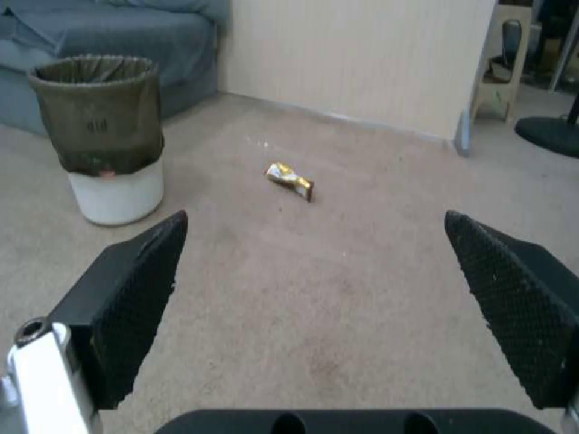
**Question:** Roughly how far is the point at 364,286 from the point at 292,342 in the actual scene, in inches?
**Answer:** approximately 8.1 in

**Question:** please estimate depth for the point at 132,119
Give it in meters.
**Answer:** approximately 0.645 m

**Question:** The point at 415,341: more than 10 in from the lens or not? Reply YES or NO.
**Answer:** YES

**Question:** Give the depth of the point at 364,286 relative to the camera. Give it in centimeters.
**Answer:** approximately 63.2 cm

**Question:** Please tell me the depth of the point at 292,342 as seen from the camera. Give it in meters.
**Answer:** approximately 0.507 m

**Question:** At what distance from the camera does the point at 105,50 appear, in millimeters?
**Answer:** approximately 943 mm

